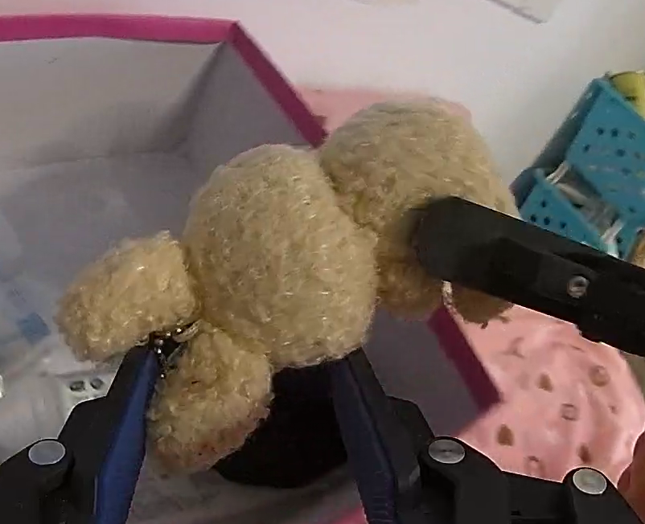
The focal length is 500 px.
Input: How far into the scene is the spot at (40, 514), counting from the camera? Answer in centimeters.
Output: 5.7 centimeters.
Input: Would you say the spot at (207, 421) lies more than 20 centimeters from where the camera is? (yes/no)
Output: No.
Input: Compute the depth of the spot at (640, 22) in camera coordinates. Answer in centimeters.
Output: 64.9 centimeters.
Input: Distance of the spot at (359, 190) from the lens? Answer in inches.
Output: 4.4 inches.
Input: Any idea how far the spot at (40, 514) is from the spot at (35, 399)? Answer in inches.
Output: 5.6 inches.
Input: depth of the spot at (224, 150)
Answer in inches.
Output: 10.8 inches.
